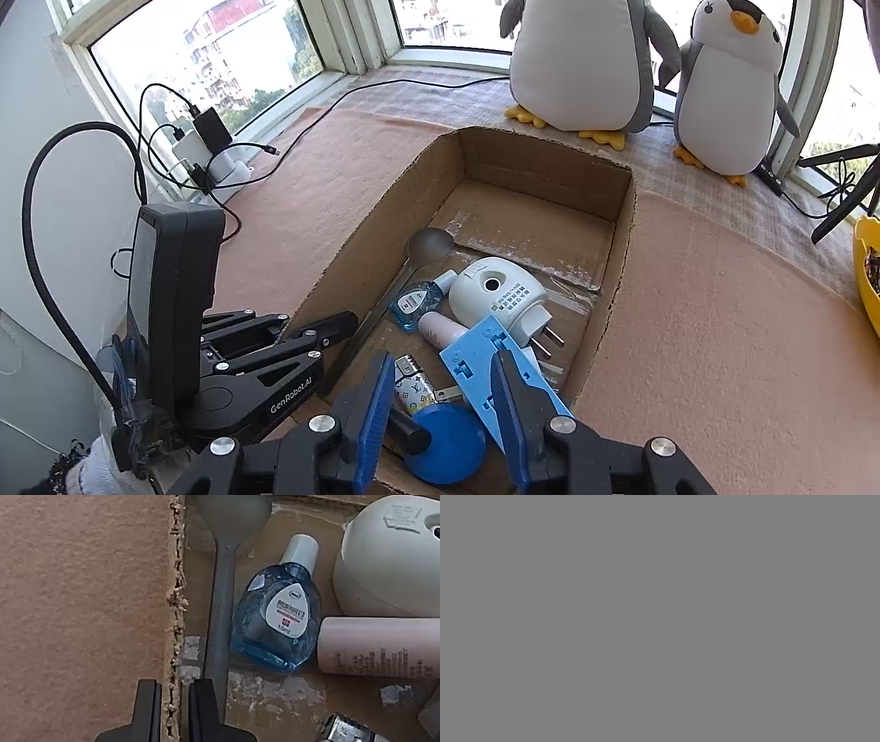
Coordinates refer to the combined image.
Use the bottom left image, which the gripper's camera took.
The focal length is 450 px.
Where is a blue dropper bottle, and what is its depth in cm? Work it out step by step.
Position in the image: (277, 609)
Edges: (250, 582), (321, 617)
Apparent span = sqrt((321 - 250)^2 + (617 - 582)^2) = 79 px
Actual span: about 2.8 cm
Distance from the camera = focal length * actual span / apparent span = 450 * 2.8 / 79 = 15.9 cm
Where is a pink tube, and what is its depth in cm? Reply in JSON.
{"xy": [394, 645], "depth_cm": 13.3}
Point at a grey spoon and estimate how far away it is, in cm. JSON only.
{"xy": [226, 529], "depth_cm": 17.5}
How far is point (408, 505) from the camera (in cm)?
14.7
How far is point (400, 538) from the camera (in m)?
0.140
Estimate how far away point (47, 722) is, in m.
0.136
